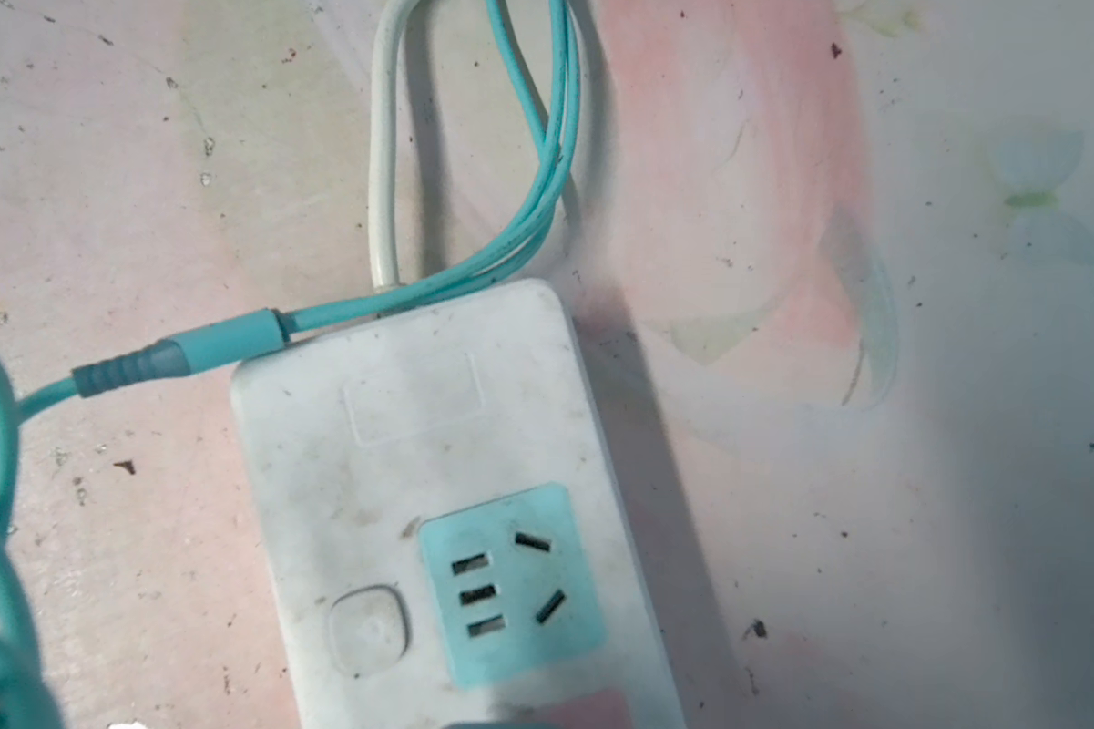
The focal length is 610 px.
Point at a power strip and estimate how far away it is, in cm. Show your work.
Location: (456, 572)
Endpoints: (297, 699), (649, 601)
Apparent span = √((649 - 297)² + (699 - 601)²) = 365 px
True span ≈ 7.6 cm
Depth = focal length · true span / apparent span = 610 · 7.6 / 365 = 12.7 cm
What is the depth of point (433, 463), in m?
0.133
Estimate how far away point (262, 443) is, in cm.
13.2
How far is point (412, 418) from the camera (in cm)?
13.4
